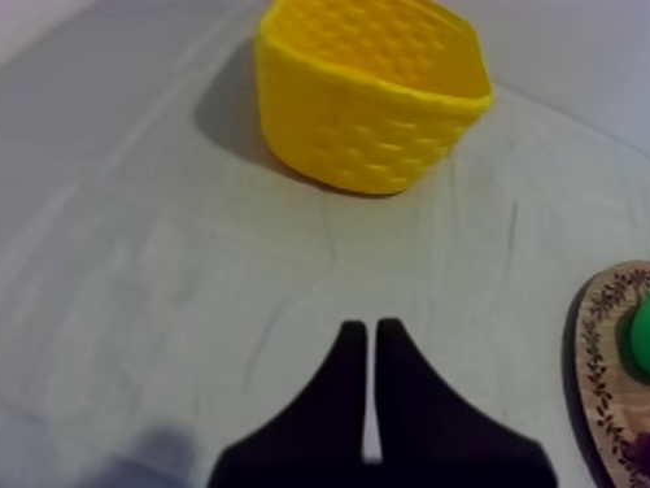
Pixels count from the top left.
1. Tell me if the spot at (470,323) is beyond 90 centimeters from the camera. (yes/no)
No.
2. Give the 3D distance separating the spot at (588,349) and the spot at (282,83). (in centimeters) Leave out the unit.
31.9
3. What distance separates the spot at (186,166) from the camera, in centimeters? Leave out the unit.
41.5
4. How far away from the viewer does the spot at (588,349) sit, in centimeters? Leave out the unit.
36.0
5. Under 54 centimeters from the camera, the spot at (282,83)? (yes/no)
Yes.
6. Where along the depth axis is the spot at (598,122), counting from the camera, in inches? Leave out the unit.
25.1
